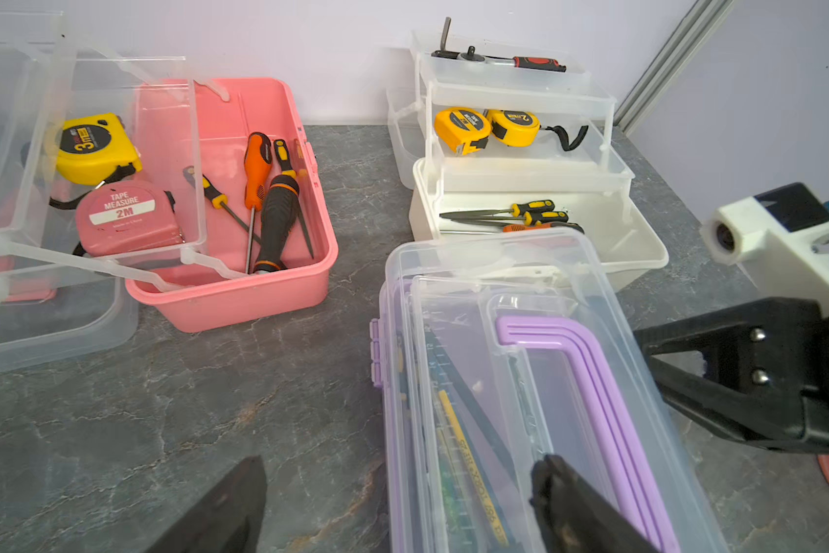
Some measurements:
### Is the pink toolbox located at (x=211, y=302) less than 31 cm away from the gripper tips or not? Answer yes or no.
yes

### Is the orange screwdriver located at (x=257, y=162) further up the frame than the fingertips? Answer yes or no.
Yes.

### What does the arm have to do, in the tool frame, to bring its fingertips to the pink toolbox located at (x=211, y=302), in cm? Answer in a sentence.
The TCP reaches the pink toolbox located at (x=211, y=302) after a tool-frame translation of 14.6 cm left, 4.1 cm down and 17.0 cm forward.

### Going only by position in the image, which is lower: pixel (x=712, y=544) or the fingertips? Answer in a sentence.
In the image, pixel (x=712, y=544) appears lower than the fingertips.

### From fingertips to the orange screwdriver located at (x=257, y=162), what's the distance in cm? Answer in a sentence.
From the fingertips, the distance to the orange screwdriver located at (x=257, y=162) comes to 37.6 cm.

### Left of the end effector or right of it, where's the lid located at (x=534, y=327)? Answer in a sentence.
In the photo, the lid located at (x=534, y=327) is found to the right of the gripper.

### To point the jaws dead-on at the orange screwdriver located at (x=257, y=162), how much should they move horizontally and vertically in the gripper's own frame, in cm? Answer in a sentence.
The alignment correction needed for the orange screwdriver located at (x=257, y=162) in gripper coordinates is 15.7 cm left and 3.9 cm up.

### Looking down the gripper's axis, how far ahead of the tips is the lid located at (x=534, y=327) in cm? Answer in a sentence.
The approach depth from the fingertips to the lid located at (x=534, y=327) is about 9.6 cm.

